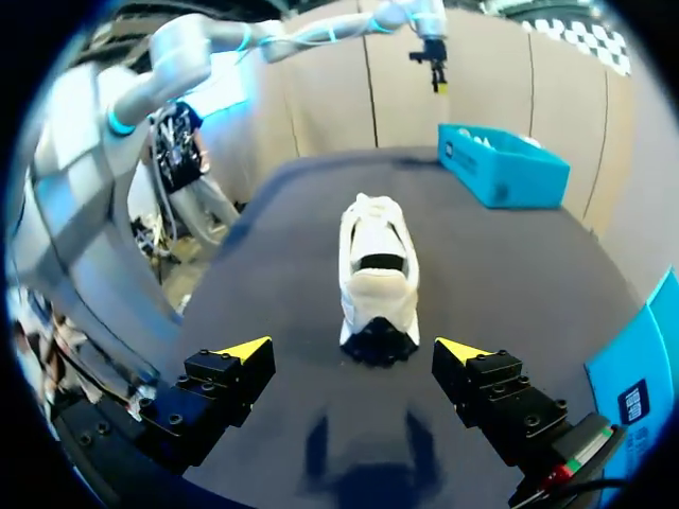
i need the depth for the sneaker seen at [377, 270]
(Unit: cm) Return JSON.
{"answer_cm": 18.3}
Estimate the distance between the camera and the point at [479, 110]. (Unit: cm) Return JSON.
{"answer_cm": 132.8}
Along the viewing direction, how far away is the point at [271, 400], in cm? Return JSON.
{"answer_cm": 21.1}
